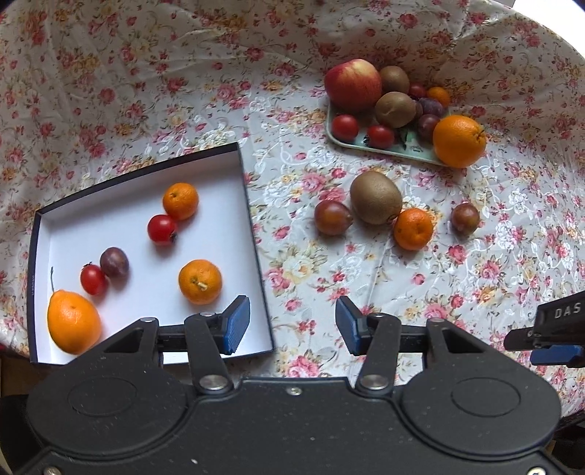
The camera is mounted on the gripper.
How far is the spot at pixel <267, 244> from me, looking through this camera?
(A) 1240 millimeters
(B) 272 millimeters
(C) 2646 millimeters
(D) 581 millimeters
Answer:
B
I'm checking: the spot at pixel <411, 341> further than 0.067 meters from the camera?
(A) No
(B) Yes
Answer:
B
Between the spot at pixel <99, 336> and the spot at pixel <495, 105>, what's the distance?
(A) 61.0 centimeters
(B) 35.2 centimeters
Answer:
A
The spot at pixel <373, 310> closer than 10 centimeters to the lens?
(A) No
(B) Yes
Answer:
A
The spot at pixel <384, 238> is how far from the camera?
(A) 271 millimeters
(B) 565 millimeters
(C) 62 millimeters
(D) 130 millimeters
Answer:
A
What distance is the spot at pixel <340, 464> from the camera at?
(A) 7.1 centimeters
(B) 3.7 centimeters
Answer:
B
